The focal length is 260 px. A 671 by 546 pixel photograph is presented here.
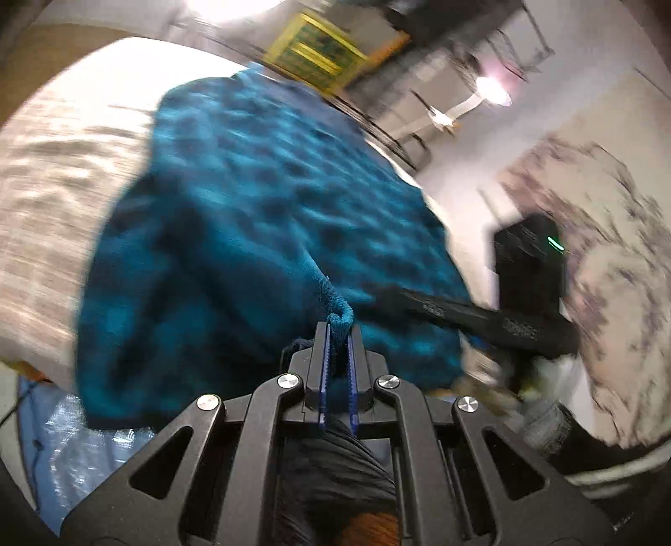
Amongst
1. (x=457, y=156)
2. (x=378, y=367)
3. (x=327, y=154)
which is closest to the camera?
(x=378, y=367)

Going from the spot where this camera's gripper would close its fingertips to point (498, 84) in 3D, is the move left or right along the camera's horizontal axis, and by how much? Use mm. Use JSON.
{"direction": "right", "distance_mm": 761}

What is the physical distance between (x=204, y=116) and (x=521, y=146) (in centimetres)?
178.2

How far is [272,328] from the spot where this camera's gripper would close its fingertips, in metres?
0.05

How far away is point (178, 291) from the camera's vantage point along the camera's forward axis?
5.59 inches

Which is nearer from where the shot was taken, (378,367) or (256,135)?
(378,367)

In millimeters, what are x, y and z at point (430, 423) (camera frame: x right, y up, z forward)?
(26, -43, 58)

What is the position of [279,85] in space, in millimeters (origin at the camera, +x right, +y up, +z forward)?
(-103, 330, 378)

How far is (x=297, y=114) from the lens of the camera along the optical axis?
35.3cm

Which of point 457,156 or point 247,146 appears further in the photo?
point 457,156

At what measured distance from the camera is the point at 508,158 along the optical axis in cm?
128.8

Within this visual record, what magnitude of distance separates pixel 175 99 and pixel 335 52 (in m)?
0.94

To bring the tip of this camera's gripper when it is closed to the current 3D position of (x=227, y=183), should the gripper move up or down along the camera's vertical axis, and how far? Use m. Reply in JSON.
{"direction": "up", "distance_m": 0.103}

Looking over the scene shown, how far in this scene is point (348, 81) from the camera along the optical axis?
940 millimetres

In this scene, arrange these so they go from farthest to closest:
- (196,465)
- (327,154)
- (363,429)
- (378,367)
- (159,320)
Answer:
(327,154) > (159,320) > (378,367) > (363,429) > (196,465)

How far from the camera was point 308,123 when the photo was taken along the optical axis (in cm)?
36.0

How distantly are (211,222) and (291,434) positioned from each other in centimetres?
14.5

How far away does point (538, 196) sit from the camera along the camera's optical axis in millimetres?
1080

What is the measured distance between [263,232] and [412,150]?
1681mm

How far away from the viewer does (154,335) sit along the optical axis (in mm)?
120

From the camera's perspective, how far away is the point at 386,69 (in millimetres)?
877

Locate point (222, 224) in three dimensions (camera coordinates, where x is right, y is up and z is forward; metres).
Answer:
(-0.079, 0.029, 0.166)

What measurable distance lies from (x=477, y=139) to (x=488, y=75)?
78.4 cm

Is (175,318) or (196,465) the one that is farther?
(175,318)

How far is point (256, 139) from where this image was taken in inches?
10.08

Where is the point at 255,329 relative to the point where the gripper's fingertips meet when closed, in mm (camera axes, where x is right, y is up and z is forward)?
(-52, -6, 29)

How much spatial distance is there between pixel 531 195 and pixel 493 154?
0.46m
